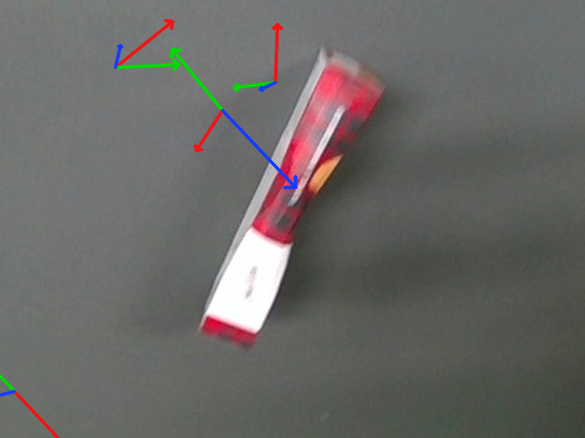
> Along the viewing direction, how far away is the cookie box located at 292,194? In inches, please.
about 18.9 inches
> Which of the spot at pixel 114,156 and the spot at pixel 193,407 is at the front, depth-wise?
the spot at pixel 114,156
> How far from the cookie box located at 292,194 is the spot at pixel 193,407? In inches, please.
about 10.0 inches
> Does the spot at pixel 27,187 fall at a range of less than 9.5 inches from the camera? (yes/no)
no
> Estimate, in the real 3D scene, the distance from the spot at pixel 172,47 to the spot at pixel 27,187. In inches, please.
about 6.6 inches
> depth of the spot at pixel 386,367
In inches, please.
about 23.5 inches
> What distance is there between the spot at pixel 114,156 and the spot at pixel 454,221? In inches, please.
about 11.3 inches
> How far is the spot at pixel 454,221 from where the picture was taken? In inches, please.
about 21.8 inches
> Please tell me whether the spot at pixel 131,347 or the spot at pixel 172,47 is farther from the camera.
the spot at pixel 131,347
